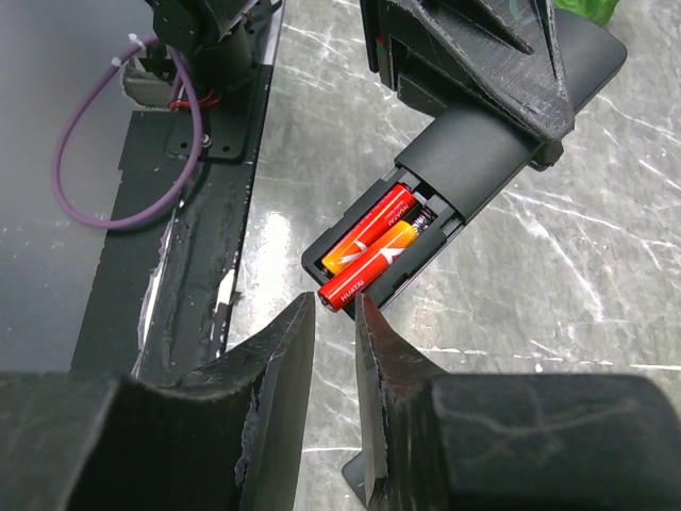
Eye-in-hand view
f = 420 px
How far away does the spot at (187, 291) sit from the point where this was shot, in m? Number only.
0.353
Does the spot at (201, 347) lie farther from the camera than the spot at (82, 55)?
No.
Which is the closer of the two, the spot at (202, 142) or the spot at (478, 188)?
spot at (478, 188)
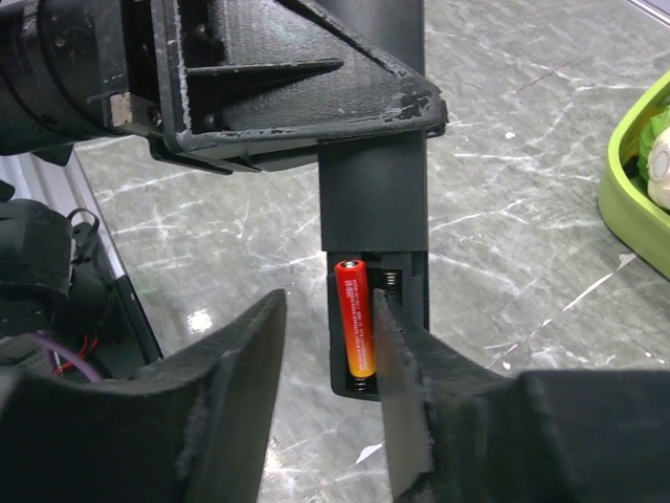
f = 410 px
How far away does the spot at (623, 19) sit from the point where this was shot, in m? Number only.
0.532
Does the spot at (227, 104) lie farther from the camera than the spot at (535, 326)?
No.
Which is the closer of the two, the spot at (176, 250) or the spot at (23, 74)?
spot at (23, 74)
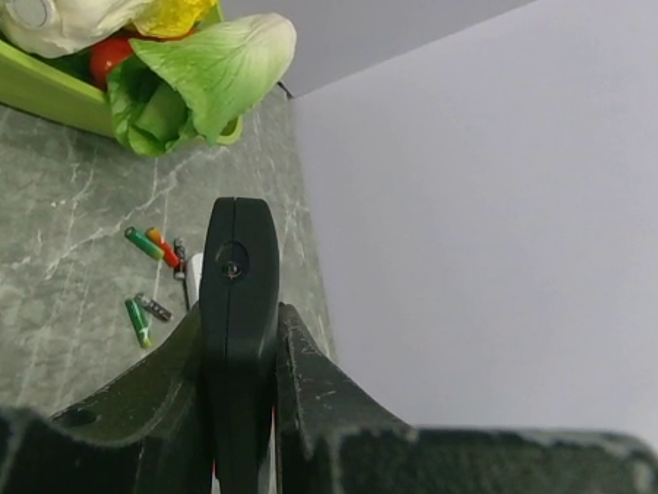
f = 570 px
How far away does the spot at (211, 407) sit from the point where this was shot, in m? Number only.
0.101
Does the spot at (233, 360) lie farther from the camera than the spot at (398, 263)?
No.
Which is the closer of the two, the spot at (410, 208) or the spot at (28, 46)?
spot at (28, 46)
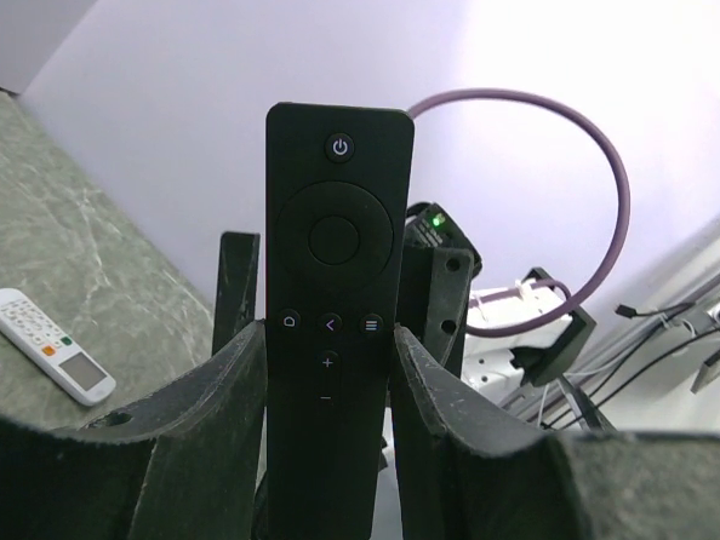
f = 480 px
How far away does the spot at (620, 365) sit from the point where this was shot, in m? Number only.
0.805
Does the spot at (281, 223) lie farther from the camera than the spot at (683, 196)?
No.
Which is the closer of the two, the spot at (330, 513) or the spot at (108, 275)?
spot at (330, 513)
